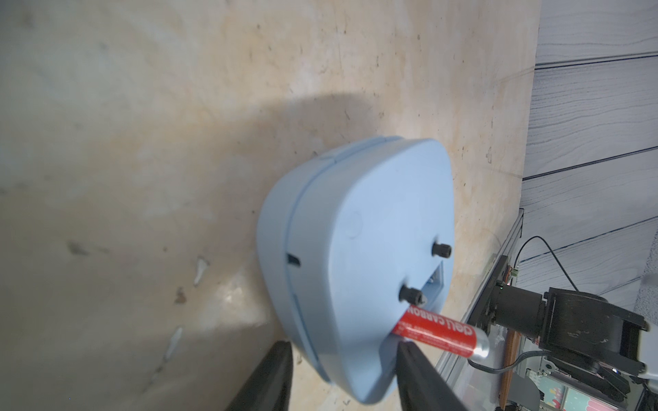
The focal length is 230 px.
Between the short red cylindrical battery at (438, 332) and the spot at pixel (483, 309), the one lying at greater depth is the spot at pixel (483, 309).
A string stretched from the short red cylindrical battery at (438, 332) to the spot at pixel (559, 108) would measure 62.5 cm.
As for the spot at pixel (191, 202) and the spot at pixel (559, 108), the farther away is the spot at pixel (559, 108).
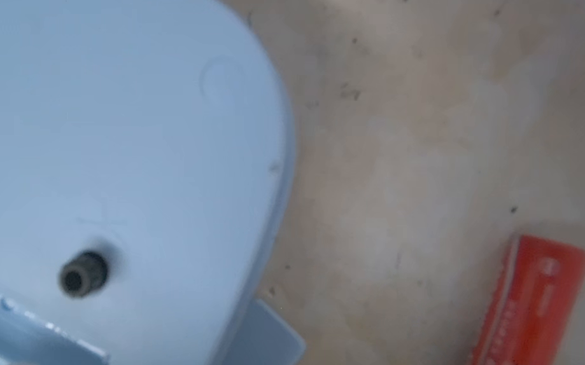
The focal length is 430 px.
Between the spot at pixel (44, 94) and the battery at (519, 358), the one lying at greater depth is the battery at (519, 358).
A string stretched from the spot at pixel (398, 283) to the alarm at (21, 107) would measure 8.6 cm.
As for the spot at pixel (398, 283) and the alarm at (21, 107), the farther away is the spot at pixel (398, 283).
